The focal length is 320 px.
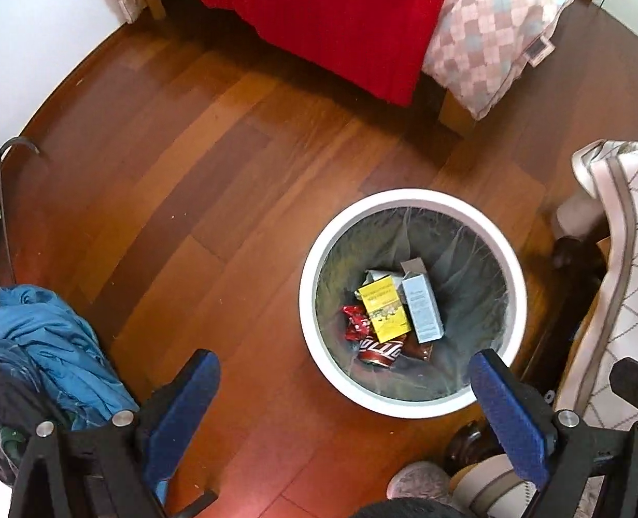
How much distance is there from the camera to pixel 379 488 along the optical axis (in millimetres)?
463

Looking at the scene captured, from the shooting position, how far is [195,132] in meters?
0.718

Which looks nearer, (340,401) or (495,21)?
(495,21)

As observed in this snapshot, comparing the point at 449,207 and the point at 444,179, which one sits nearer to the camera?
the point at 449,207

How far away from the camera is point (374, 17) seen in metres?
0.442

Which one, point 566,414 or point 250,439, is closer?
point 566,414

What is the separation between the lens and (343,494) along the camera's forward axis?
46.6 centimetres

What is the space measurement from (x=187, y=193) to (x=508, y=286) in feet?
2.120

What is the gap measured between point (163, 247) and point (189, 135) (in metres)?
0.297

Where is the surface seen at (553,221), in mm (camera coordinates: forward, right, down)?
(565, 519, -84)

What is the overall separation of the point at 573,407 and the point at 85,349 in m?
0.769

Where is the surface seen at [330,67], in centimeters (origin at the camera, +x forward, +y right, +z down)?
(61.4, 1.9, -42.6)

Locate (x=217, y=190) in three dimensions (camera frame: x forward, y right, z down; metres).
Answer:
(0.661, -0.222, -0.148)

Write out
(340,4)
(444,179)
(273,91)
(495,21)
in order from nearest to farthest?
(495,21) → (340,4) → (444,179) → (273,91)

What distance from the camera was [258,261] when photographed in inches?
23.86

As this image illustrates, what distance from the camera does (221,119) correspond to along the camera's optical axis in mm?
721

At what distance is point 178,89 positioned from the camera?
780mm

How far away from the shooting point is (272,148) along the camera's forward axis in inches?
26.66

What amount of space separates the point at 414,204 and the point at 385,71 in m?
0.364

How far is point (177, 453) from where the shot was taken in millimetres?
75

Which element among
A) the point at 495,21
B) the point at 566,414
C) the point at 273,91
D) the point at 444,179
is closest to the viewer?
the point at 566,414

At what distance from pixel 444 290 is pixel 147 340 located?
0.577 metres

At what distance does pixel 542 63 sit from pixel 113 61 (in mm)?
1600
